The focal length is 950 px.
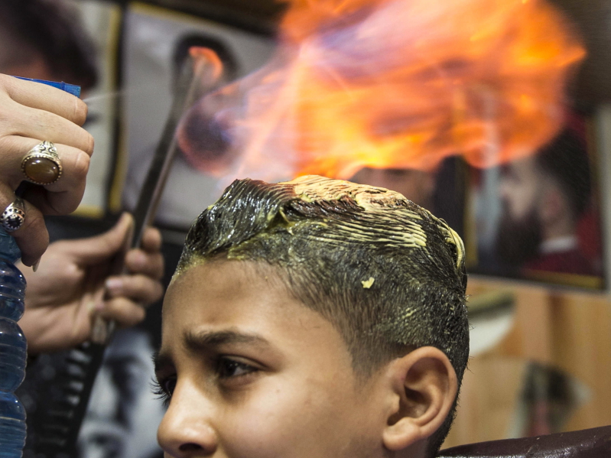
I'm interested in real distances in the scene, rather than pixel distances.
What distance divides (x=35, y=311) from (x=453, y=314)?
719mm

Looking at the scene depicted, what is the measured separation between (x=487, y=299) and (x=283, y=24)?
5.81 feet

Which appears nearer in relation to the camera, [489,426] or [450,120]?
[450,120]

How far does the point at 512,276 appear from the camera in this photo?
14.8 feet

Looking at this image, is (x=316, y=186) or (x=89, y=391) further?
(x=89, y=391)

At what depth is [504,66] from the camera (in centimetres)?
241

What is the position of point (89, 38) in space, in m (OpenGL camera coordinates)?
(-0.88, 0.78, -3.87)

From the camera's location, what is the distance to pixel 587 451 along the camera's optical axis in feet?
3.73

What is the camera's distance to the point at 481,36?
2.15m

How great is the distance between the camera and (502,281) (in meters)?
4.47

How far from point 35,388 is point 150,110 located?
1.35 meters

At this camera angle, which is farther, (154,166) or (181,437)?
(154,166)

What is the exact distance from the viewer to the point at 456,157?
4521mm

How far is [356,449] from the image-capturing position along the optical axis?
1138 mm

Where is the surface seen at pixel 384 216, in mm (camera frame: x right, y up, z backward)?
(105, 17, -1267)

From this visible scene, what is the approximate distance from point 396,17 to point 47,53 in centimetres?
211

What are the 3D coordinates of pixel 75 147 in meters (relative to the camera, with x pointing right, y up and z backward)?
(-0.25, 0.09, -1.04)

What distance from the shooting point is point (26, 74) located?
145 inches

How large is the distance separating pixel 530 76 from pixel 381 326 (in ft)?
4.95

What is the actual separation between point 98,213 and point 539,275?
2170 mm

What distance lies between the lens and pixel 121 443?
138 inches

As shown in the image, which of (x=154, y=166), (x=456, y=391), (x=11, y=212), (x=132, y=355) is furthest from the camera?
(x=132, y=355)

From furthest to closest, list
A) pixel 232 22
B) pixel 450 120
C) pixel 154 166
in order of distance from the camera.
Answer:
pixel 232 22
pixel 450 120
pixel 154 166
